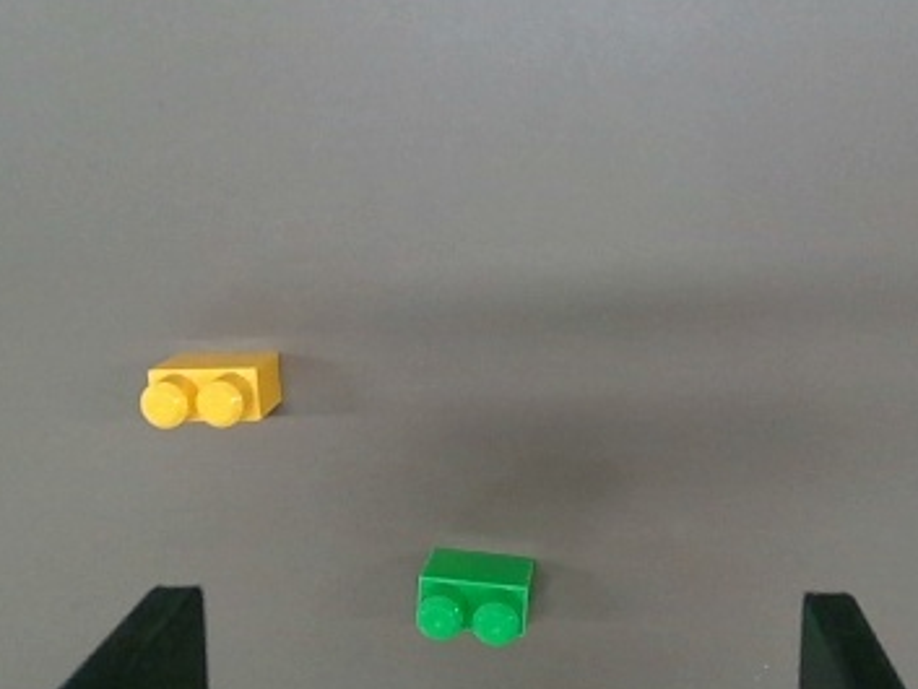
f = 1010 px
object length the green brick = 6.6 centimeters
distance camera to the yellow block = 54.8 centimeters
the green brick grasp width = 4.6 centimeters
